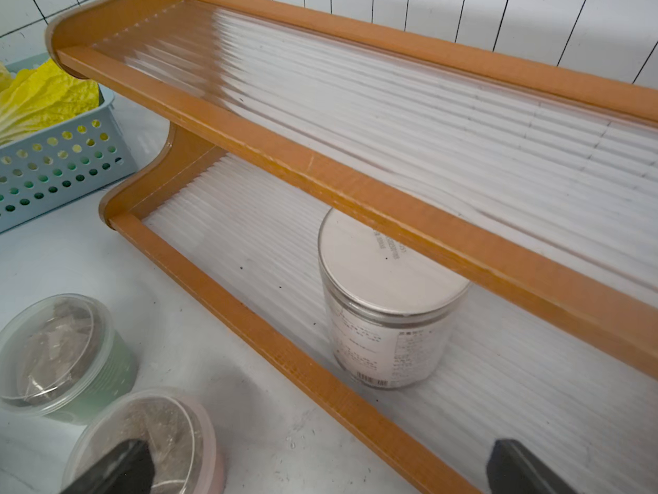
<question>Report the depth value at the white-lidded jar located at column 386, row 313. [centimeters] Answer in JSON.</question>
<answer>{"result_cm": 17.6}</answer>
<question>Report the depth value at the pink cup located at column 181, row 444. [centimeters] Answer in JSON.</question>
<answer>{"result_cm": 19.3}</answer>
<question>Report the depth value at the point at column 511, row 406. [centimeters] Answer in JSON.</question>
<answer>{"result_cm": 24.9}</answer>
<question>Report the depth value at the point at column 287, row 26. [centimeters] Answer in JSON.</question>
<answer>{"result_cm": 28.1}</answer>
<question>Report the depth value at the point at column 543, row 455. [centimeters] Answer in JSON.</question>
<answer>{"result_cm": 23.0}</answer>
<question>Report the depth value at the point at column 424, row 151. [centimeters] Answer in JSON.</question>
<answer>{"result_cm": 18.6}</answer>
